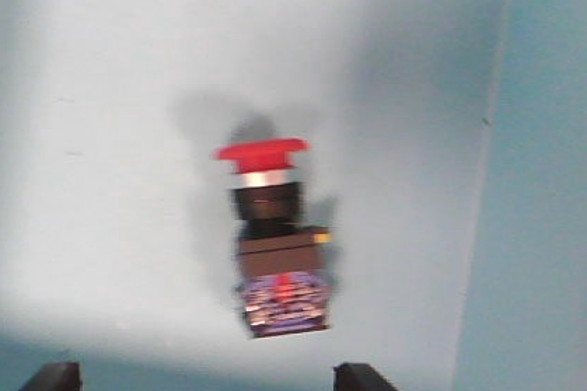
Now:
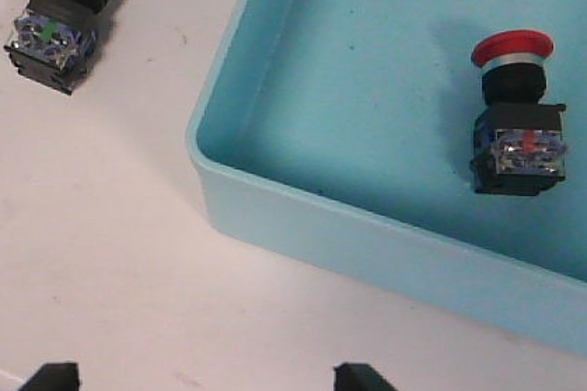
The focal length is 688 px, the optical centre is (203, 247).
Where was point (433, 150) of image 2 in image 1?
[191, 277]
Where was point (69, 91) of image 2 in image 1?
out of view
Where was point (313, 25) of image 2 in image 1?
[20, 130]
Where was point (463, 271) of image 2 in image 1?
out of view
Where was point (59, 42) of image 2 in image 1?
out of view
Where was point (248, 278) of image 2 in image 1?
out of view
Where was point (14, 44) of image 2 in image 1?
out of view
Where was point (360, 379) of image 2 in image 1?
on the gripper
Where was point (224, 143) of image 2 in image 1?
out of view
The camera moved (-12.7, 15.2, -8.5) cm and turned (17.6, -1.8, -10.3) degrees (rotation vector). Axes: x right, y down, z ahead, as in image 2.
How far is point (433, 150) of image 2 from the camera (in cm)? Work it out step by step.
In image 1: (191, 277)
Lens distortion: small
Corrected for the turn = (191, 277) rotated by (-17.6, 1.8, 10.3) degrees = (187, 497)
Parallax in y = 497 − 150 = 347 px
Pixels from centre = 497 − 247 = 250 px
Depth = (focal length × move down − pixels from centre × move ahead) ÷ parallax = (688 × 15.2 − 250 × (-8.5)) ÷ 347 = (10457.6 − (-2125)) ÷ 347 = 12582.6 ÷ 347 = 36.3 cm
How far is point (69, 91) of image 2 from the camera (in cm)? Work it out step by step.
In image 1: out of view, so can't triangulate
Depth ≈ 37.1 cm
